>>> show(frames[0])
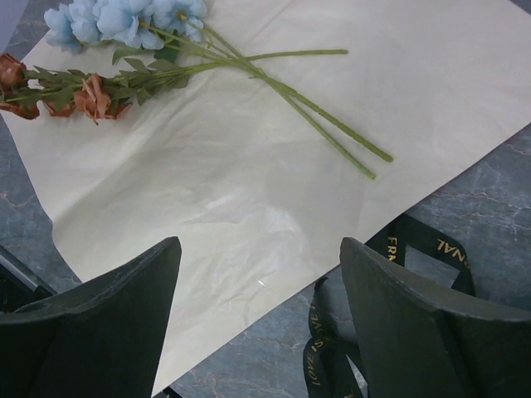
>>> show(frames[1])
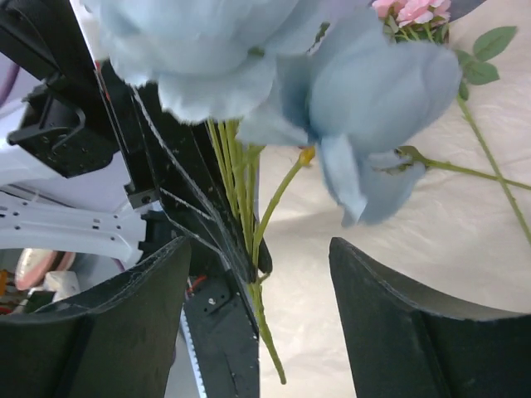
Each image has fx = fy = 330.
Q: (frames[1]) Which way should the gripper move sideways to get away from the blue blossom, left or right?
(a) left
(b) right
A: (a) left
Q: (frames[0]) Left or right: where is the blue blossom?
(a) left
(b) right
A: (a) left
